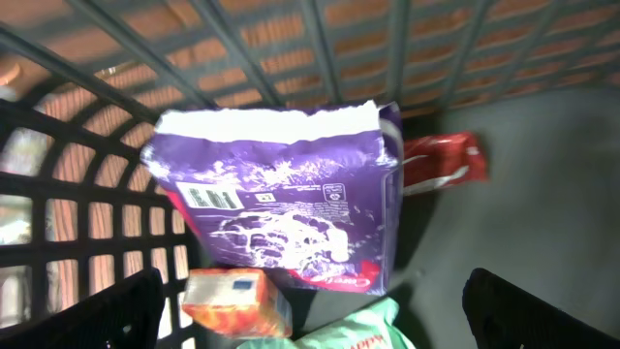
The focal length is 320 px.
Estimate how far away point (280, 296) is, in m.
0.216
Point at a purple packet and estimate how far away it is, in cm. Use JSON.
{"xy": [290, 203], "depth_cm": 15.3}
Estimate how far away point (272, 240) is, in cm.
17.4
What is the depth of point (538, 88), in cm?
22.8
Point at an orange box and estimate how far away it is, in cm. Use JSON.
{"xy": [232, 301], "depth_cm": 17.8}
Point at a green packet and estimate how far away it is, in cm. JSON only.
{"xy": [354, 333], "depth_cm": 21.6}
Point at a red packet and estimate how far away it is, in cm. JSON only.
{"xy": [441, 162], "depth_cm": 22.8}
